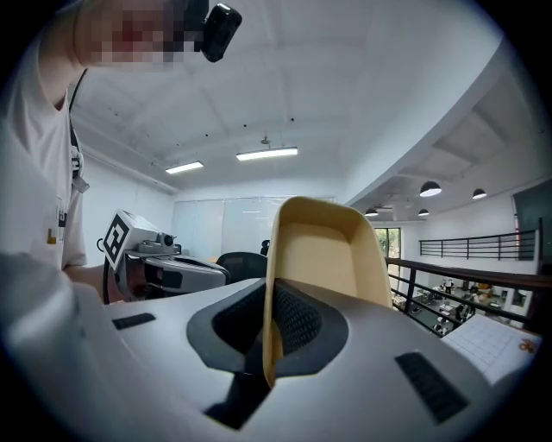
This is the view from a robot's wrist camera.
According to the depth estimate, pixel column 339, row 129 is 2.38 m from the camera.
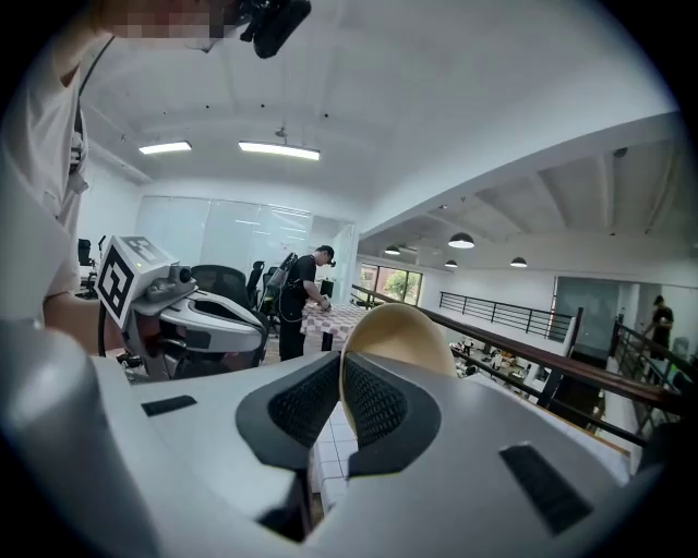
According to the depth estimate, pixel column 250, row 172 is 2.74 m from the camera.
